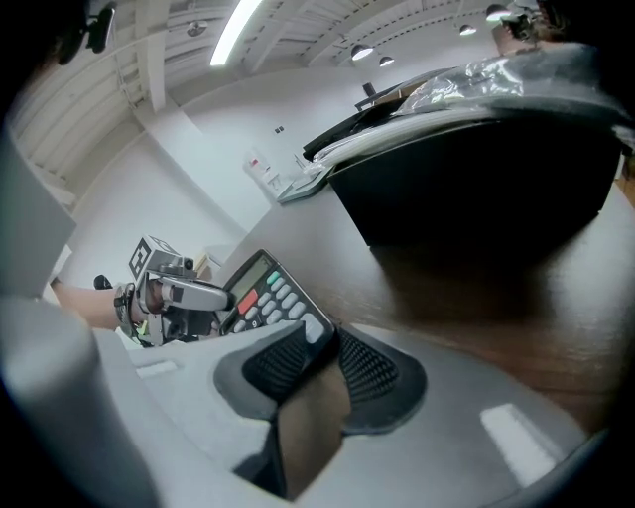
Input: Give the 3D distance separating the calculator seen at (x=265, y=293) and the spot at (x=248, y=225).
1) 3.73 m 2) 2.18 m
Output: 2)
Input: Give the 3D distance separating the spot at (x=239, y=132) and the spot at (x=335, y=118).
1) 10.75 m 2) 5.16 m 3) 2.48 m 4) 1.19 m
Output: 3)
Input: Give the 3D distance separating the spot at (x=223, y=159) and the spot at (x=244, y=185).
1) 0.48 m 2) 0.29 m
Output: 1)
